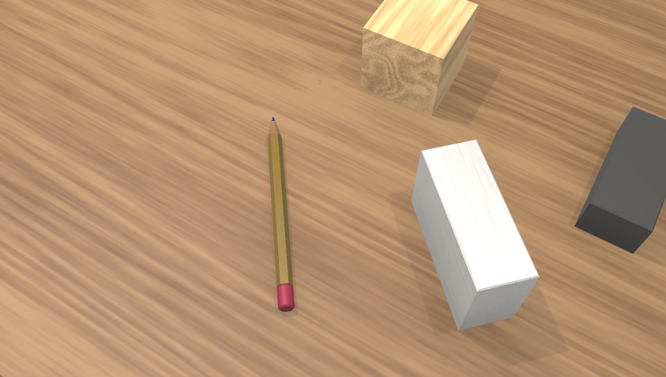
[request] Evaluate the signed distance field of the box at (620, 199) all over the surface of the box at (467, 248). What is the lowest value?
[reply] 60 millimeters.
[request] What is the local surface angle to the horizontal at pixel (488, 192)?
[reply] 0 degrees.
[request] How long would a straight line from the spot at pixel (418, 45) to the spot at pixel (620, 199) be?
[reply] 152 millimeters.
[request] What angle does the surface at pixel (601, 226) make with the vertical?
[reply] 0 degrees.
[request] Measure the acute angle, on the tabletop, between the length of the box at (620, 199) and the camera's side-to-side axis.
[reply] 59 degrees.
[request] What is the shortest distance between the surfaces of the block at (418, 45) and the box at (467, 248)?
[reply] 63 millimeters.
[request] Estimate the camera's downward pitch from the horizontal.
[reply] 58 degrees.
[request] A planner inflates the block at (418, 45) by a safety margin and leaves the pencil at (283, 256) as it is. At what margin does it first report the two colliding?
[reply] 68 millimeters.
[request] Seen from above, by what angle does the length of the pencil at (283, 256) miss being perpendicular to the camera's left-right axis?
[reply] 6 degrees.
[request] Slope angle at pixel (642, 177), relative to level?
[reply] 0 degrees.
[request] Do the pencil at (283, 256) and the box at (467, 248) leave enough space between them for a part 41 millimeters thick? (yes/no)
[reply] Yes.
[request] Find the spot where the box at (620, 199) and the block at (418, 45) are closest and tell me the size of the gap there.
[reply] 115 millimeters.
